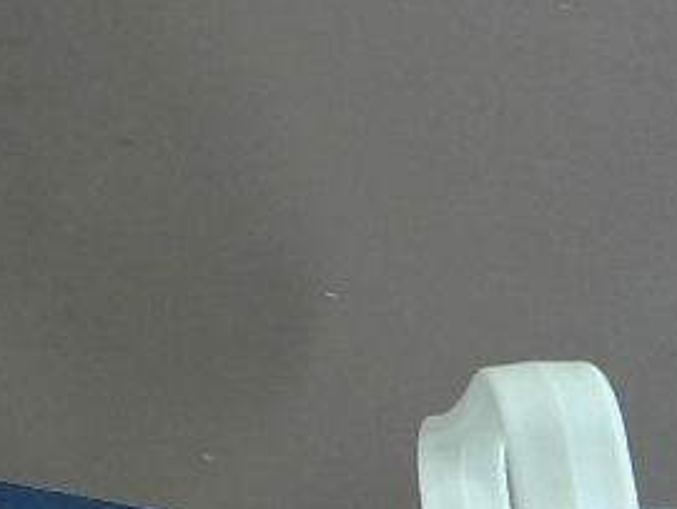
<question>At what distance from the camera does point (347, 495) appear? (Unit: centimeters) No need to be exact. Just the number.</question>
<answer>36</answer>
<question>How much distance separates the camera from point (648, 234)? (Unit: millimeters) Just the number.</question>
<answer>378</answer>
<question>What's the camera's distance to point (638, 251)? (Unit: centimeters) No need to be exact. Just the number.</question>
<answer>38</answer>
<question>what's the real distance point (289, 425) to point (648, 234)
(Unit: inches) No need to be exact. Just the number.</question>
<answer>5</answer>
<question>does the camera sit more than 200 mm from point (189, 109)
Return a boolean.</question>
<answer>True</answer>
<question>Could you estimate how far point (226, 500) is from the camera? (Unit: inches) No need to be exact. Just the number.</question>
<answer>14</answer>
